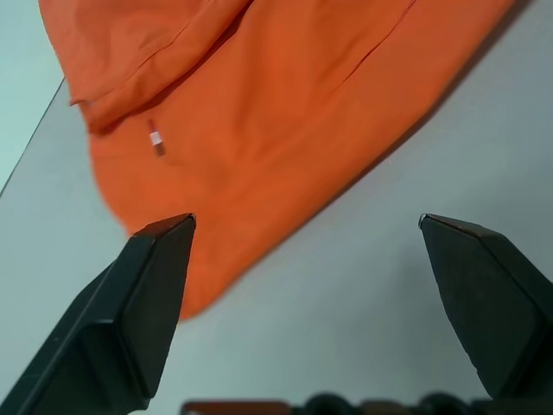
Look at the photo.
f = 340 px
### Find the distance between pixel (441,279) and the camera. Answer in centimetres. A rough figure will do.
Approx. 9 cm.

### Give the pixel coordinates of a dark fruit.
Dark fruit not found.

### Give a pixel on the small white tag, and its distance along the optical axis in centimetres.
(155,137), 22 cm

